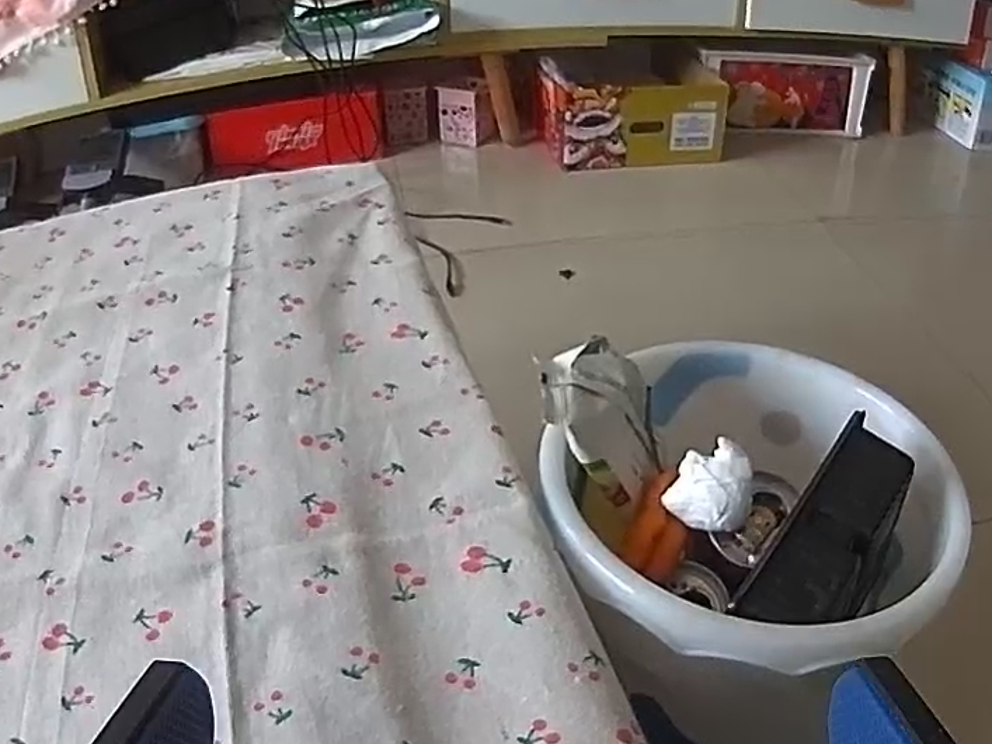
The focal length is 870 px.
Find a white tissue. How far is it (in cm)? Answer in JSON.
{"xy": [709, 497], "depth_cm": 34.4}
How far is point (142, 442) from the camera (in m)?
0.355
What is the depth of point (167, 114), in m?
1.232
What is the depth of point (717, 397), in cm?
43.7
